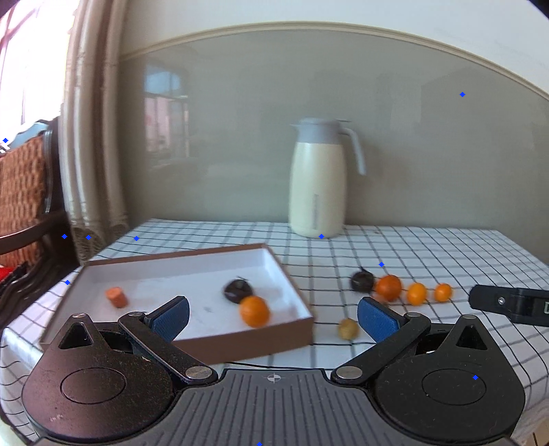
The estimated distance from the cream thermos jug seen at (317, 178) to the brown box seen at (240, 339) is 39.1 cm.
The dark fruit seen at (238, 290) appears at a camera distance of 35.0 cm.
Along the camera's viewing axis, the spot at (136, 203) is 73.0 cm out.
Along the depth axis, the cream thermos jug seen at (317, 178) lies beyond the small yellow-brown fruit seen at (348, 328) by 26.0 cm.
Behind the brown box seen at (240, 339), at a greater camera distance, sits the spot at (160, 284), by 14.5 cm.
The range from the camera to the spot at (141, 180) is 70.5 cm.
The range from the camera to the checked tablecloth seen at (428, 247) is 53.2 cm.
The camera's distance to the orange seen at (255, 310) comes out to 29.5 cm.
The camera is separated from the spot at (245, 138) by 64.1 cm.
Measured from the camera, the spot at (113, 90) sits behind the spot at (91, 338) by 48.6 cm.
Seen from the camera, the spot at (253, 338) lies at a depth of 25.3 cm.
